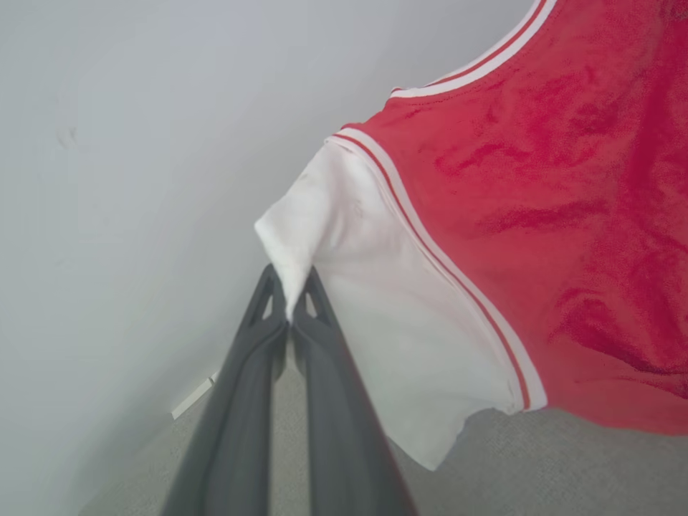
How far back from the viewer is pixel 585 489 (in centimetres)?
25.1

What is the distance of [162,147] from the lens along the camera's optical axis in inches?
13.38

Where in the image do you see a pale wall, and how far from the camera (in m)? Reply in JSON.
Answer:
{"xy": [29, 178], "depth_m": 0.286}

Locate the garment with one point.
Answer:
(565, 216)

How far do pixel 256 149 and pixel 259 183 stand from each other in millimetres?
45

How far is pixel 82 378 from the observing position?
445 mm

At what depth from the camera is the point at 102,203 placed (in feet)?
1.10

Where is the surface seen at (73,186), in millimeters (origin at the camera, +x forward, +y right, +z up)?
(311, -266, 70)

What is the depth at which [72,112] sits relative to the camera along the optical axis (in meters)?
0.28

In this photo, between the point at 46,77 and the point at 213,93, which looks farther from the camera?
the point at 213,93

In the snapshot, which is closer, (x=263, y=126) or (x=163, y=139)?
(x=163, y=139)

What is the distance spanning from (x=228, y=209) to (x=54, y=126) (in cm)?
19.6

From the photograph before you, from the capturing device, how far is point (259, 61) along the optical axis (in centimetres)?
34.8

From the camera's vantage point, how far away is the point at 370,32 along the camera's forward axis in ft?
1.31

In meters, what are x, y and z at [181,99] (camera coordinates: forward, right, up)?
(0.325, -0.161, 0.158)

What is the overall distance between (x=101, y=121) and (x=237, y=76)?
140 mm

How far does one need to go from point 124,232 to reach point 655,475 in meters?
0.50

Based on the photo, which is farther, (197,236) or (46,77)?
(197,236)

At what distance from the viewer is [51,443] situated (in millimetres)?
430
